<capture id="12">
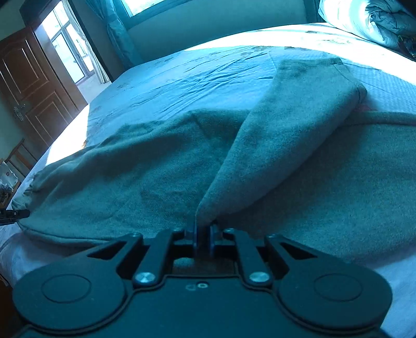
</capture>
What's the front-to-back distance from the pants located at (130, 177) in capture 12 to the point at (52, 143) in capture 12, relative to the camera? 143.4 centimeters.
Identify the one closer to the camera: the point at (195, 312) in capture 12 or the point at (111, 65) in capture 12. The point at (195, 312) in capture 12.
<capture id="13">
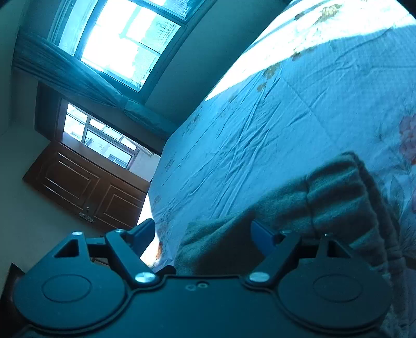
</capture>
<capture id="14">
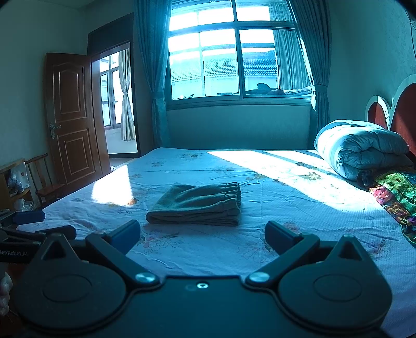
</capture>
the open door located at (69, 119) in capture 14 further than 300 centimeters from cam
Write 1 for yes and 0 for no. 0
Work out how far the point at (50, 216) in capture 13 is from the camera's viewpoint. 167.8 centimeters.
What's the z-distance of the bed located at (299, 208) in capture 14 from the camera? 61.6 centimeters.
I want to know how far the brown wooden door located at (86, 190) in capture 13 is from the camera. 206.1 centimeters.
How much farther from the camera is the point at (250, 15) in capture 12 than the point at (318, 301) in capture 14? 106.3 centimeters.
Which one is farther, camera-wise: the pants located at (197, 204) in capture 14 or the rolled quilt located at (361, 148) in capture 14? The rolled quilt.
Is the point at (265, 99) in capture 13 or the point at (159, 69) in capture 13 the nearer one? The point at (265, 99) in capture 13.
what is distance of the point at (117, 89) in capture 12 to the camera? 82.9 centimeters.
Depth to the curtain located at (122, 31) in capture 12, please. 122.0 centimeters.
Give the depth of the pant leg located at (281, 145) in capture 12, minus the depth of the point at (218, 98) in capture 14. -178.0 centimeters.
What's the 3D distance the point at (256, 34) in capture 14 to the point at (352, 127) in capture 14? 251.1 centimeters.
